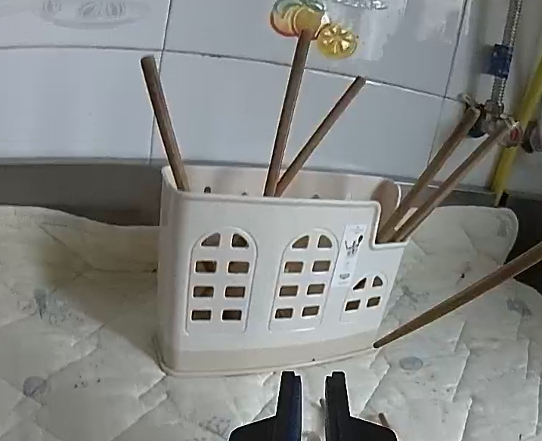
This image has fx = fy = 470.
Guess how far the quilted cloth at pixel 9,369 is from the lens. (in inches)
(Use "n/a" if it's out of view.)
Answer: 11.7 in
Is point 267,126 more distant from the camera than 8 in? Write 1 for yes and 0 for no.
Answer: 1
How far into the scene is point 174,26, counting from the camera? (in inches)
Answer: 16.4 in
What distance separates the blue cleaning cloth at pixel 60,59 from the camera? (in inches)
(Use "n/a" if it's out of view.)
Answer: n/a
